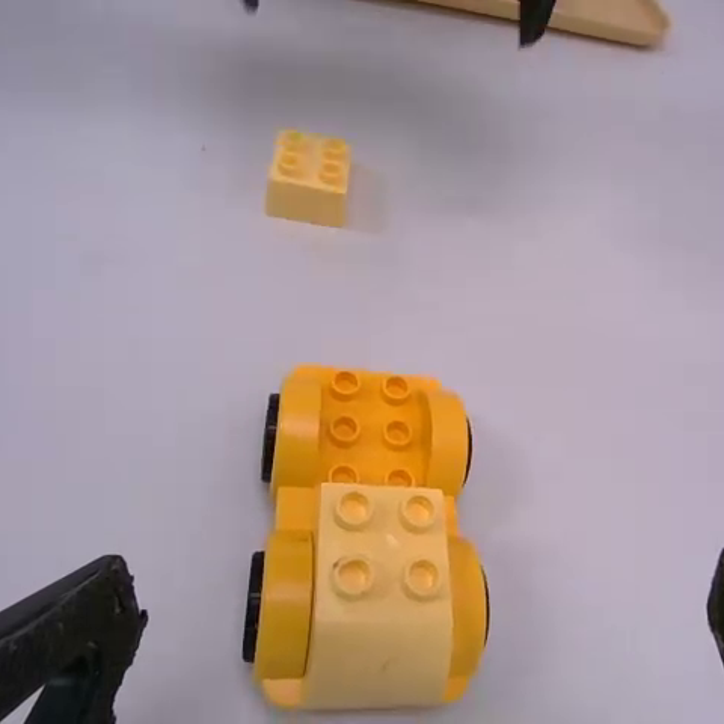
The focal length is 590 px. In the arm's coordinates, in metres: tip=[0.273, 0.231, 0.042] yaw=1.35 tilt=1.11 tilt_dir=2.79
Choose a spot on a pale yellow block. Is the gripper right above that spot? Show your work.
Pale yellow block: pixel (379, 655)
Spot straight below the gripper: (370, 647)
Gap right in the image ≈ 0.002 m
Gap up in the image ≈ -0.002 m
Image right, in the arm's axes = (cos(yaw), sin(yaw)) = (cos(1.35), sin(1.35)) = (0.219, 0.976)
Image up, in the arm's axes = (-sin(yaw), cos(yaw)) = (-0.976, 0.219)
Move = gap right × image right + gap up × image up = 0.002 × (0.219, 0.976) + (-0.002) × (-0.976, 0.219) = (0.002, 0.002) m
Goal = tip + move = (0.273, 0.231) + (0.002, 0.002) = (0.275, 0.233) m
Distance to move = √(0.002² + 0.002²) = 0.003 m
Lined up (within 0.02 m)? 0.003 < 0.02, so yes
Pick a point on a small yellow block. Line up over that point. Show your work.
Small yellow block: pixel (308, 174)
Spot straight below the gripper: (370, 647)
Gap right in the image ≈ -0.032 m
Gap up in the image ≈ 0.180 m
Image right, in the arm's axes = (cos(yaw), sin(yaw)) = (cos(1.35), sin(1.35)) = (0.219, 0.976)
Image up, in the arm's axes = (-sin(yaw), cos(yaw)) = (-0.976, 0.219)
Move = gap right × image right + gap up × image up = -0.032 × (0.219, 0.976) + 0.180 × (-0.976, 0.219) = (-0.183, 0.008) m
Goal = tip + move = (0.273, 0.231) + (-0.183, 0.008) = (0.090, 0.239) m
Distance to move = √((-0.183)² + 0.008²) = 0.183 m
Already lined up (within 0.02 m)? 0.183 ≥ 0.02, so no
